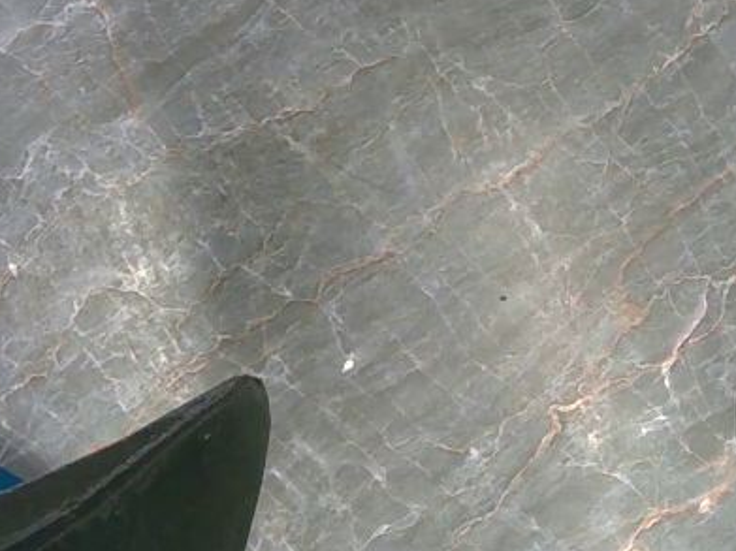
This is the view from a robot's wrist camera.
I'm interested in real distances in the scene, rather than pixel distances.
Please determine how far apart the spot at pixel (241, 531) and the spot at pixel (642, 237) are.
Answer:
roughly 20.4 centimetres
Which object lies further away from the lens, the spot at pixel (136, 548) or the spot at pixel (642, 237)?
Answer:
The spot at pixel (642, 237), by depth.
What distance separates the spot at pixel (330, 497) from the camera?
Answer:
Maybe 29.5 centimetres.
